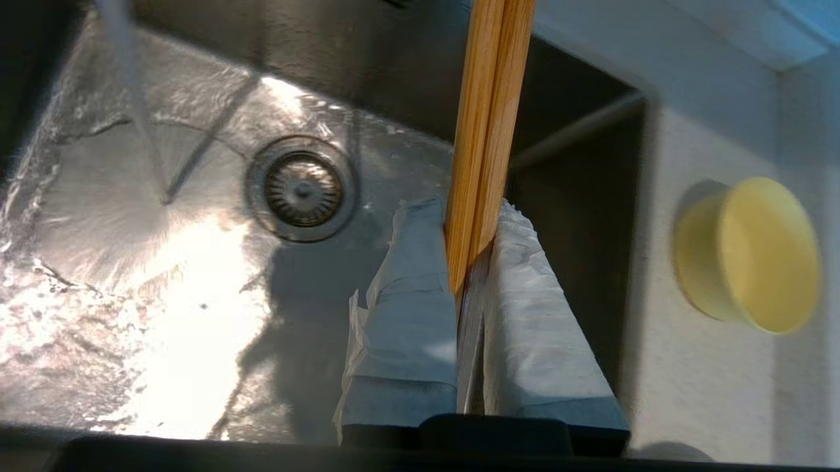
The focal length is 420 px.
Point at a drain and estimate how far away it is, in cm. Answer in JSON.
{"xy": [302, 179], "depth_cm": 47.6}
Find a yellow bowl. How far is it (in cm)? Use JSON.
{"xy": [745, 240], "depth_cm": 37.4}
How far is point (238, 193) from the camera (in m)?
0.449
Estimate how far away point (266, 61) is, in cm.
45.5
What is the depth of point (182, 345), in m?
0.408
